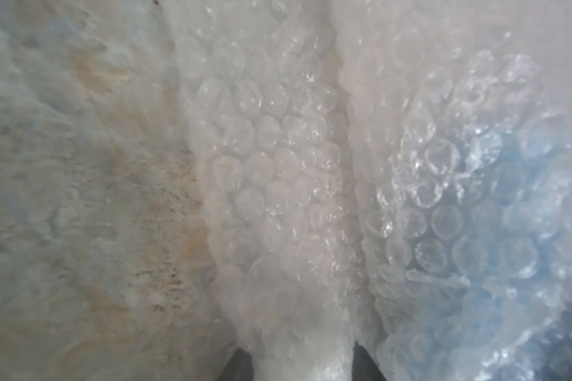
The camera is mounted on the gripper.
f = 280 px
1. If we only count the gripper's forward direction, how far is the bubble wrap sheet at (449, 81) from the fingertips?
About 1.5 cm.
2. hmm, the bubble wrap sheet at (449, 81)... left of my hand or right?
Right.
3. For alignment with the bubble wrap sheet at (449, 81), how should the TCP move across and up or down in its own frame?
Right by 3.7 cm / up by 7.9 cm.
